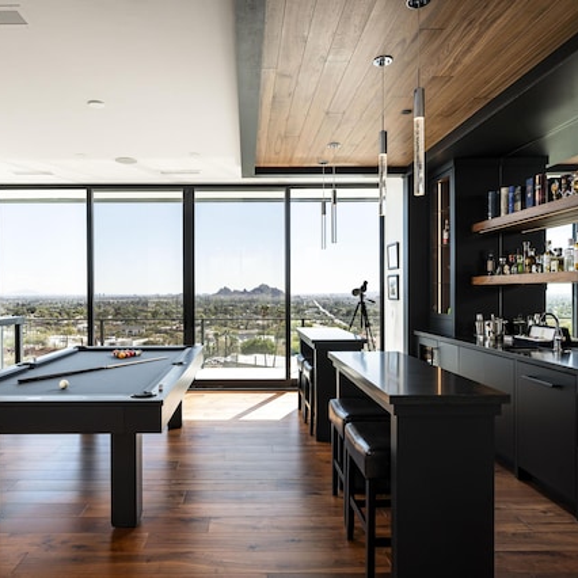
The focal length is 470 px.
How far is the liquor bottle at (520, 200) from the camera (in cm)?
379.7
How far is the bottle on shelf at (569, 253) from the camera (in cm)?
332.0
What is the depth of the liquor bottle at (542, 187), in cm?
355.1
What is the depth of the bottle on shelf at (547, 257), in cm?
358.0
